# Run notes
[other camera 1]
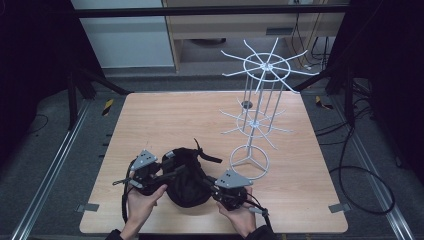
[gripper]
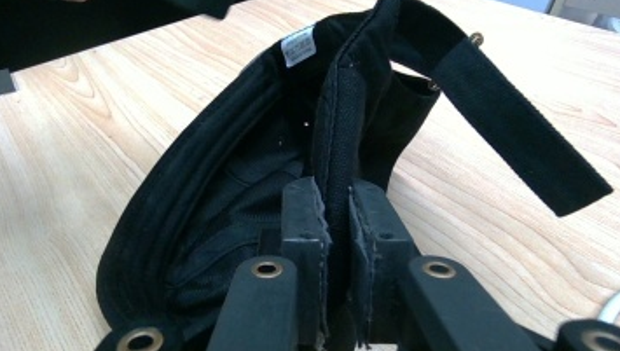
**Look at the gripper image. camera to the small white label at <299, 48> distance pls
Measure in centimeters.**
Estimated at 22.5 cm.

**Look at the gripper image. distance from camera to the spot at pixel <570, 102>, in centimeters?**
Maybe 32.1 cm.

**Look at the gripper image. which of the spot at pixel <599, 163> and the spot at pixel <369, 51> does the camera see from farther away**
the spot at pixel <599, 163>

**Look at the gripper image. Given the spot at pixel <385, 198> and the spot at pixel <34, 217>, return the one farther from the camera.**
The spot at pixel <34, 217>, by depth.

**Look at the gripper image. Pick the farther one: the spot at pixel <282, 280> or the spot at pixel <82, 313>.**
The spot at pixel <82, 313> sits farther back.

